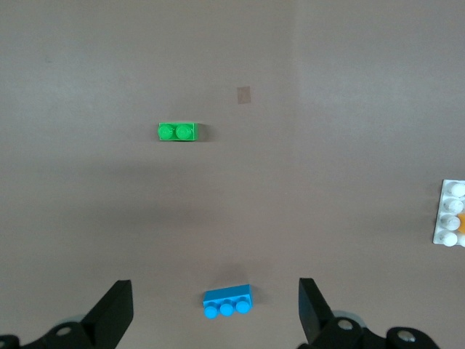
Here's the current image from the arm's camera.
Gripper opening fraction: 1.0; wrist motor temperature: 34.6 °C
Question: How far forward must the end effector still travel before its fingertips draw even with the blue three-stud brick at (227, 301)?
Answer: Roughly 37.4 centimetres ahead of the tips.

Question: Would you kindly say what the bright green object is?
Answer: It is a toy building brick with studs.

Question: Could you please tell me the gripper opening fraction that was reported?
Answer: It is 1.0

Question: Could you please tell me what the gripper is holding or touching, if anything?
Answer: Nothing at all

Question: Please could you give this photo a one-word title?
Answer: Bricks

